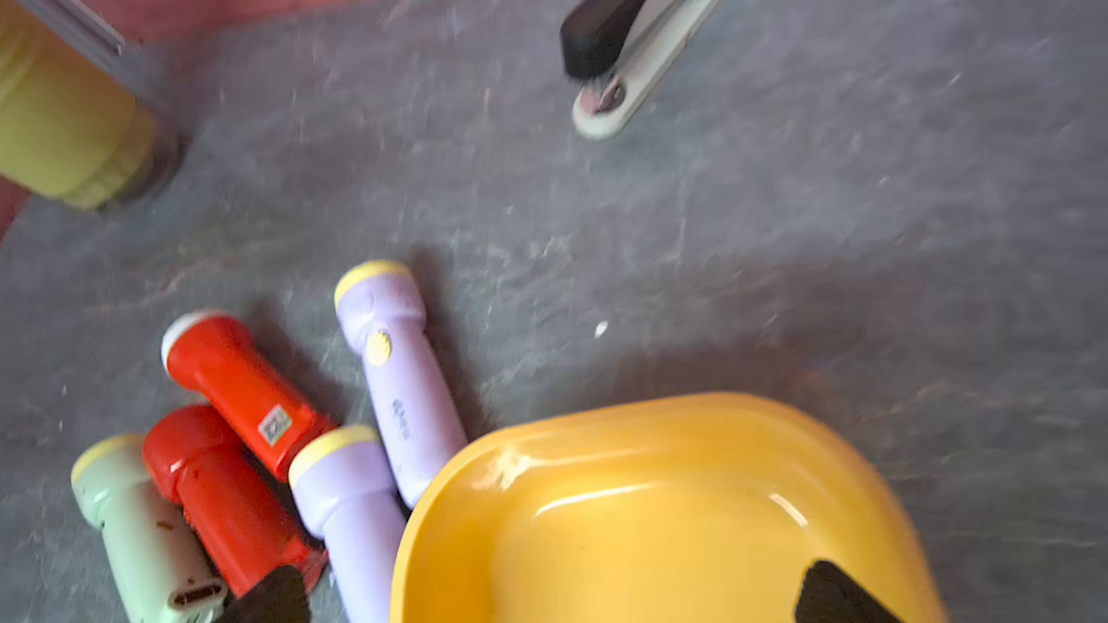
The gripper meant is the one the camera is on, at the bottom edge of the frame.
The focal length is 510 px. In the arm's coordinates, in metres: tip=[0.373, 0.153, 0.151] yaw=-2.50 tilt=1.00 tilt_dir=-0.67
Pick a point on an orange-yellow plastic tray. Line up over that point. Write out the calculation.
Orange-yellow plastic tray: at (611, 540)
Where the gripper would land: (655, 600)
Gap right in the picture ≈ -0.015 m
Gap up in the picture ≈ 0.019 m
Picture right, in the arm's axes = (cos(yaw), sin(yaw)) = (cos(-2.50), sin(-2.50)) = (-0.801, -0.598)
Picture up, in the arm's axes = (-sin(yaw), cos(yaw)) = (0.598, -0.801)
Move = gap right × picture right + gap up × picture up = -0.015 × (-0.801, -0.598) + 0.019 × (0.598, -0.801) = (0.023, -0.006) m
New position = tip + move = (0.373, 0.153) + (0.023, -0.006) = (0.396, 0.147) m
Distance to move = √(0.023² + (-0.006)²) = 0.024 m
Lined up already (within 0.02 m)? 0.024 ≥ 0.02, so no
